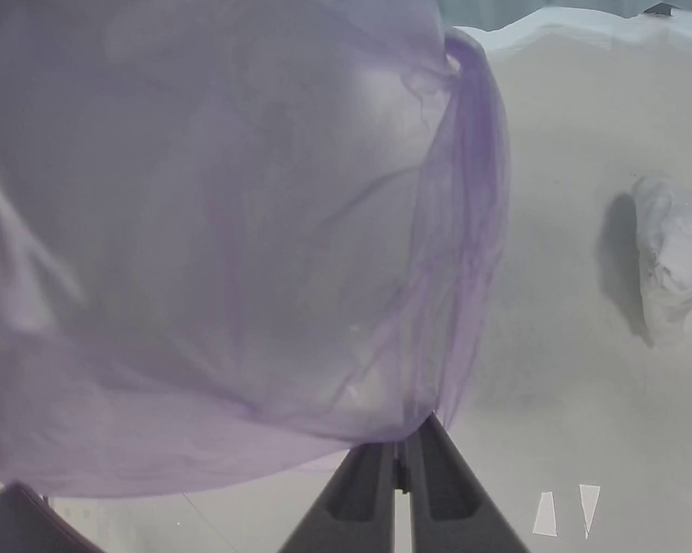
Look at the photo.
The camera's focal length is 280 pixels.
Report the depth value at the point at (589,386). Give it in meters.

0.126 m

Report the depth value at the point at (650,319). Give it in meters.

0.097 m

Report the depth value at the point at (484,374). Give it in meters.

0.170 m

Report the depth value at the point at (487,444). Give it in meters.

0.150 m

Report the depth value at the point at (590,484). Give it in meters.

0.101 m

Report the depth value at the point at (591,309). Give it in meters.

0.141 m

